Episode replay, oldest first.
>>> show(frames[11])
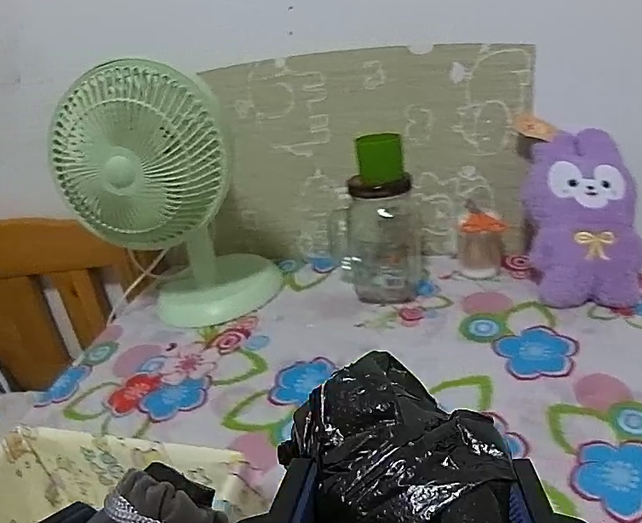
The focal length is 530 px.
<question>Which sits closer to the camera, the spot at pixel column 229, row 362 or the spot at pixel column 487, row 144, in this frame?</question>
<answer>The spot at pixel column 229, row 362</answer>
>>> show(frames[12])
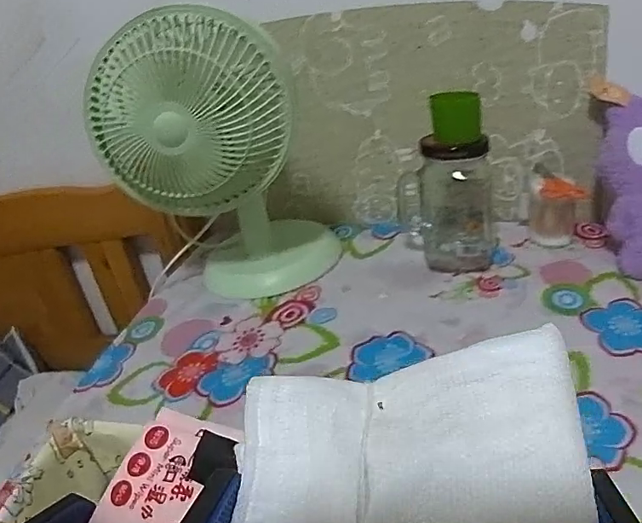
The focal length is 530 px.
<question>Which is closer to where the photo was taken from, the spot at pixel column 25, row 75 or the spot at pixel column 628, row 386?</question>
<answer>The spot at pixel column 628, row 386</answer>
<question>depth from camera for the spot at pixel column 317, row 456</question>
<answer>10.5 cm</answer>
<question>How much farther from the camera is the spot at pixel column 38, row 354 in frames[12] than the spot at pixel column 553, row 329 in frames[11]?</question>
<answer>50.1 cm</answer>
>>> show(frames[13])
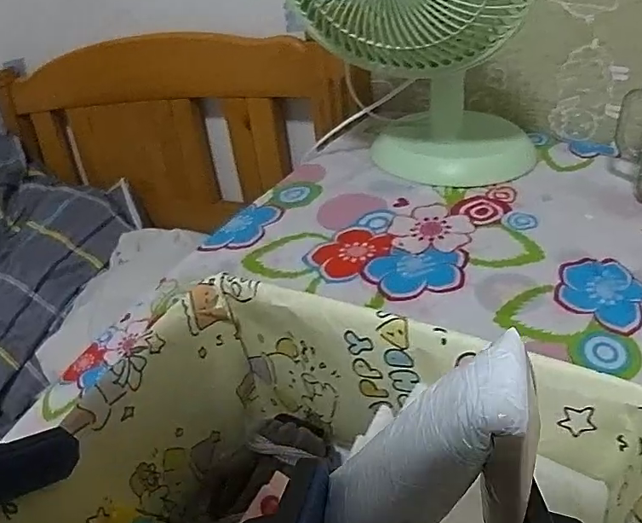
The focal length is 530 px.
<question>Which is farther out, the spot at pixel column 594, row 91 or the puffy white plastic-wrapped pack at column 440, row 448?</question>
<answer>The spot at pixel column 594, row 91</answer>
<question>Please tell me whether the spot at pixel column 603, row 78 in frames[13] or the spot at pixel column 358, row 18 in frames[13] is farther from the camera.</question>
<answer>The spot at pixel column 603, row 78 in frames[13]</answer>
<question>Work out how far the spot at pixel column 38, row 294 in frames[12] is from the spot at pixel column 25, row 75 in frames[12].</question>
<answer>40.8 cm</answer>
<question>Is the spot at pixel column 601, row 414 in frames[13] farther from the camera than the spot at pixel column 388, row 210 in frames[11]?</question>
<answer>Nope</answer>
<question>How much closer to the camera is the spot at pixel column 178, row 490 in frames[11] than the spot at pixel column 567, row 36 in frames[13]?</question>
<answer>35.7 cm</answer>
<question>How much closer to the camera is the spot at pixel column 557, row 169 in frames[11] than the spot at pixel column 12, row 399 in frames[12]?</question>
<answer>27.8 cm</answer>
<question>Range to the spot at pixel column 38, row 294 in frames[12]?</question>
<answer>91.6 cm</answer>
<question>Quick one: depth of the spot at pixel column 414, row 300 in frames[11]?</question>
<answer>59.7 cm</answer>
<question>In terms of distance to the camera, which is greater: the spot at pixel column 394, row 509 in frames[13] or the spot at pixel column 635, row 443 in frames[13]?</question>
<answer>The spot at pixel column 635, row 443 in frames[13]</answer>
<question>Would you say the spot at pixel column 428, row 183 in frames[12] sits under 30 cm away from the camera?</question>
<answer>Nope</answer>
